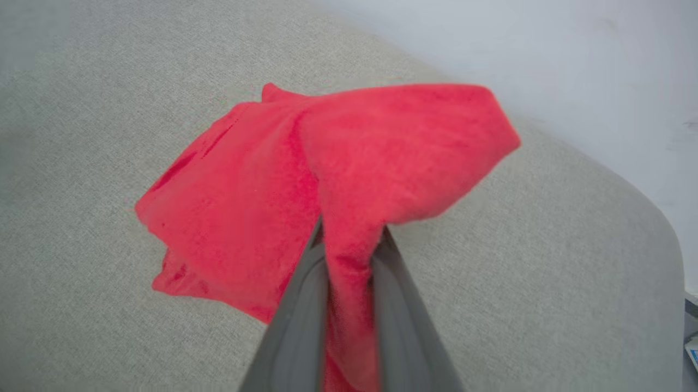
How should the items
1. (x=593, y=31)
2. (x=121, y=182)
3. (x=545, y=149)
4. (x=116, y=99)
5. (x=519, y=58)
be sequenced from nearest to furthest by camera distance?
(x=121, y=182) → (x=116, y=99) → (x=545, y=149) → (x=593, y=31) → (x=519, y=58)

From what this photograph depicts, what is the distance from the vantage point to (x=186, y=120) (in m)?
0.249

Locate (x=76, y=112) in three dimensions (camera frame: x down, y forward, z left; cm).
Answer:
(-7.7, 24.2, 25.8)

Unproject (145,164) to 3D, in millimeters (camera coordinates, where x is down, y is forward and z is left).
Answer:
(-24, 228, 175)

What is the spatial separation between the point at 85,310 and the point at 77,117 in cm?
17.7

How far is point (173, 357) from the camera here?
0.182 meters

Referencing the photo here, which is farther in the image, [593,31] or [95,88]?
[593,31]

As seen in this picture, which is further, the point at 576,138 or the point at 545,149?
the point at 576,138

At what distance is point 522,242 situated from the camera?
0.244 meters

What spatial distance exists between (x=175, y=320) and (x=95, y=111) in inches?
8.37

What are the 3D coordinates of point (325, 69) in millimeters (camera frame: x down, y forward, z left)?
(-140, 302, 25)

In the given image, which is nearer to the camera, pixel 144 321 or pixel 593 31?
pixel 144 321

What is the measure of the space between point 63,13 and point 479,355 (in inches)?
22.52

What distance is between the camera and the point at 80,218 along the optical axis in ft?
0.681

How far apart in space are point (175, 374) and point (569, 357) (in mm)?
307

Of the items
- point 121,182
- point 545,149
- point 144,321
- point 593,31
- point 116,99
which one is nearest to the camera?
point 144,321

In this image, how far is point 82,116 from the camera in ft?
0.789

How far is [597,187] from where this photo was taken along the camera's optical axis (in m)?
0.298

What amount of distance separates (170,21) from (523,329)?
19.11 inches

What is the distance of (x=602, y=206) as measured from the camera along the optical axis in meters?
0.286

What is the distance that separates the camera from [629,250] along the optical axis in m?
0.267

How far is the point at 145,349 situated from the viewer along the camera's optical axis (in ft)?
0.599

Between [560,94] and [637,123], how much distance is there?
0.123m
